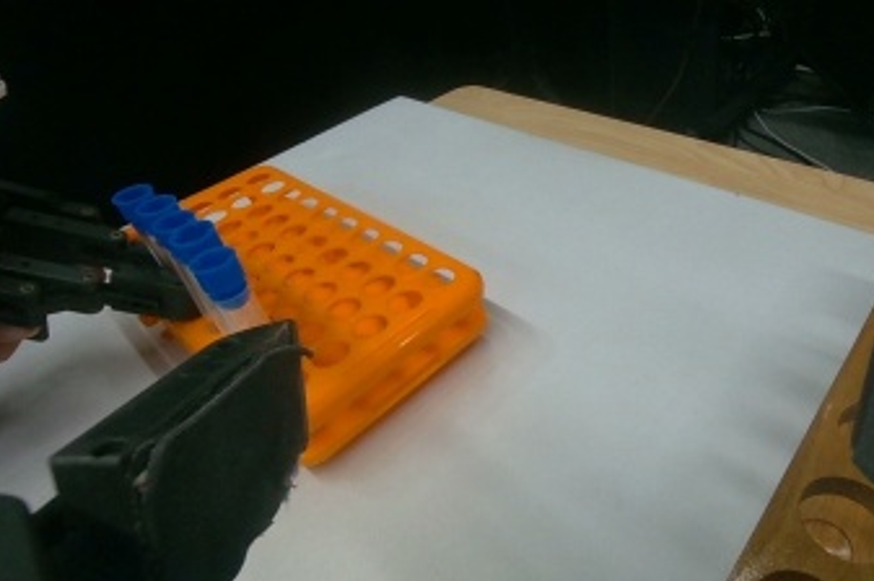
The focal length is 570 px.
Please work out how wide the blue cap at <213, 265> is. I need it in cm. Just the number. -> 1.5
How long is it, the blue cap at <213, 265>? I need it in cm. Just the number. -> 2.3
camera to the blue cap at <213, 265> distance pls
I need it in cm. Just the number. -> 20.5
